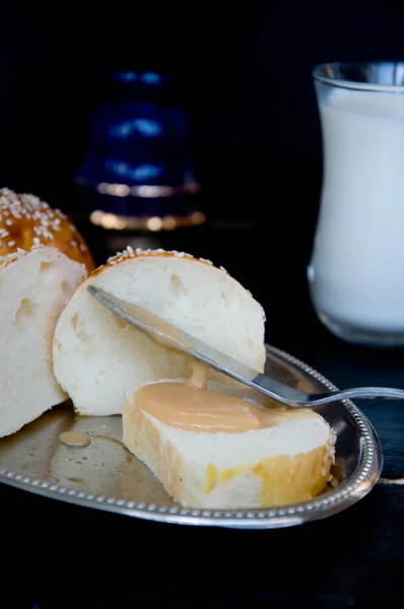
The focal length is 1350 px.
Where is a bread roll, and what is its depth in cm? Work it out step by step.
Position in the image: (131, 351)
Endpoints: (54, 361), (247, 290)
Size in pixels = √((247 - 54)² + (361 - 290)²) = 206 px
Actual size ≈ 8.4 cm
Depth = focal length · actual size / size in pixels = 1350 · 8.4 / 206 = 55.0 cm
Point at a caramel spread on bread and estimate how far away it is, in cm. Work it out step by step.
Position in the image: (207, 407)
Endpoints: (136, 395), (315, 415)
Size in pixels = √((315 - 136)² + (415 - 395)²) = 180 px
Actual size ≈ 6.6 cm
Depth = focal length · actual size / size in pixels = 1350 · 6.6 / 180 = 49.5 cm
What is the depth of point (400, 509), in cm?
48.6
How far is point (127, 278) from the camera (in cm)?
54.2
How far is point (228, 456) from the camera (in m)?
0.47
